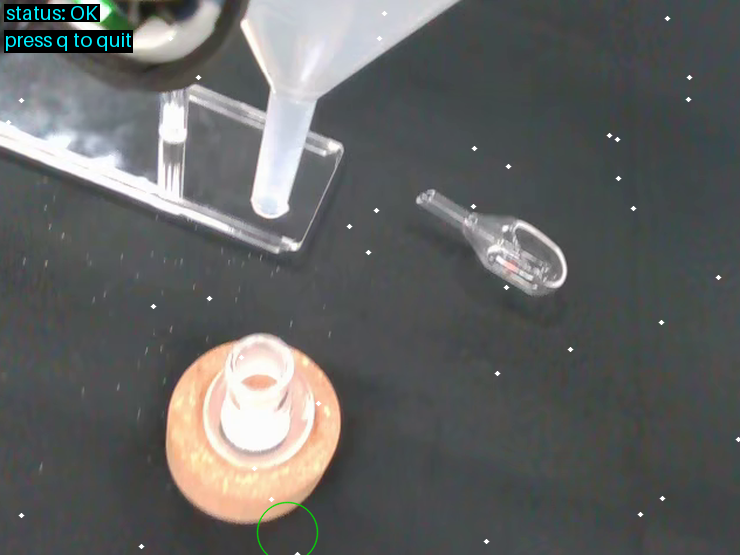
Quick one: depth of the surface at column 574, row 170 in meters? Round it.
Somewhere near 0.54 m.
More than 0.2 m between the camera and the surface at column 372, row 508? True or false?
True.
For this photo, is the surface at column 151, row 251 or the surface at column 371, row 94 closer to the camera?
That would be the surface at column 151, row 251.
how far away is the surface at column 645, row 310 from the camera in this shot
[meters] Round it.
Depth: 0.48 m.
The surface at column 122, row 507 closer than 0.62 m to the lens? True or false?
True.
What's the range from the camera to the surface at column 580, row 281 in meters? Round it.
Depth: 0.48 m.
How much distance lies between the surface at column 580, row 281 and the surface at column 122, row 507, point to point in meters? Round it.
0.31 m or so.
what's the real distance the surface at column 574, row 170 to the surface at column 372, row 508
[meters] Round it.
They're about 0.31 m apart.
